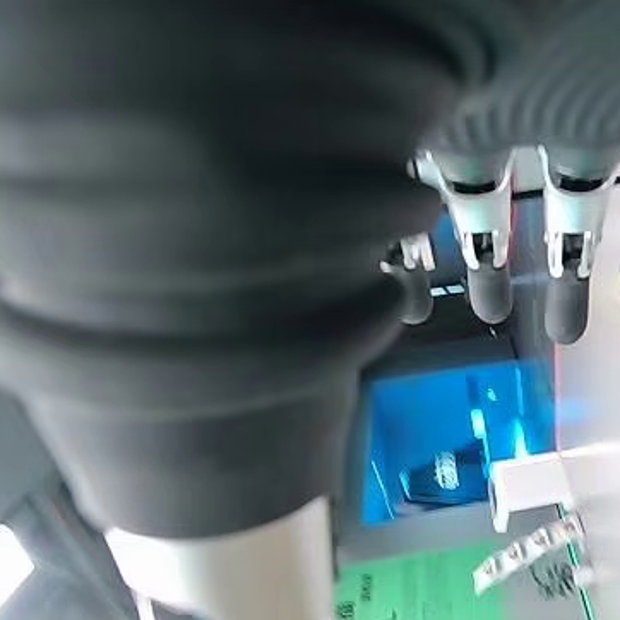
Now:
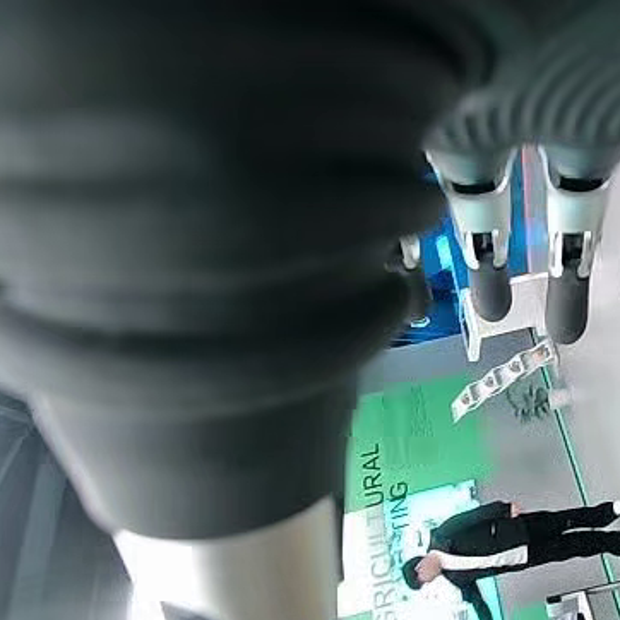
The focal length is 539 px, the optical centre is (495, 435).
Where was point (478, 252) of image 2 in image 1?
on the gripper
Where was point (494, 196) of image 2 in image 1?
on the gripper
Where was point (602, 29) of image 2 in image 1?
on the gripper
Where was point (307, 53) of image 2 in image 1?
on the gripper
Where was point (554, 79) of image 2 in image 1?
on the gripper
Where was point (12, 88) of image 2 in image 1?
on the gripper
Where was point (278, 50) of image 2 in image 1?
on the gripper
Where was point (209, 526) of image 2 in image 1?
on the gripper
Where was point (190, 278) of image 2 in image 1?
on the gripper
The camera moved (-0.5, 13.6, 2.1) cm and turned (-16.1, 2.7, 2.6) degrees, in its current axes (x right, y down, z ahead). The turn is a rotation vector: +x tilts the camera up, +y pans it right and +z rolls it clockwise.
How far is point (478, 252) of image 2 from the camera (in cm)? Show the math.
Match in image 1: it moves with the camera, so can't triangulate
Estimated depth ≈ 16.3 cm
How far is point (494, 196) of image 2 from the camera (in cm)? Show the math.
Match in image 1: it moves with the camera, so can't triangulate
Estimated depth ≈ 13.9 cm
